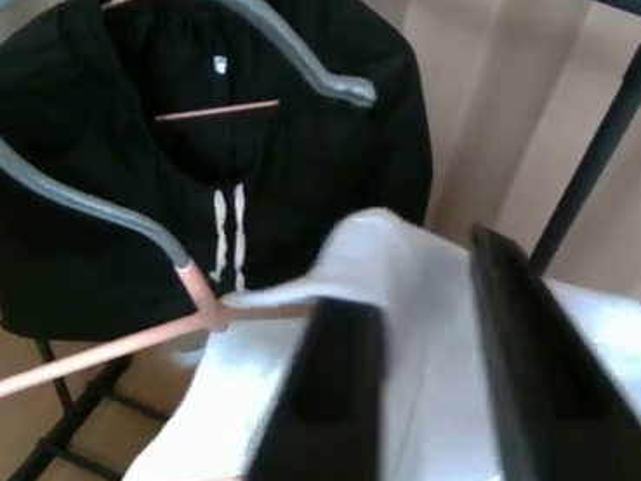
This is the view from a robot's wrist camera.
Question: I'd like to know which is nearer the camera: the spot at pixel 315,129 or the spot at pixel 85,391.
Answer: The spot at pixel 315,129.

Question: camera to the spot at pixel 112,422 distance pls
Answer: 48.6 inches.

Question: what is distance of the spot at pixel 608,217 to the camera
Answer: 30.6 inches.

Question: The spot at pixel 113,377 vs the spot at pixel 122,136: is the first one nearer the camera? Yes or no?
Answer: No.

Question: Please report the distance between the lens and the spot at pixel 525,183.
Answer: 31.0 inches.

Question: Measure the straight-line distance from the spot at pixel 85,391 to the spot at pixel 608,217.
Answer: 43.5 inches.

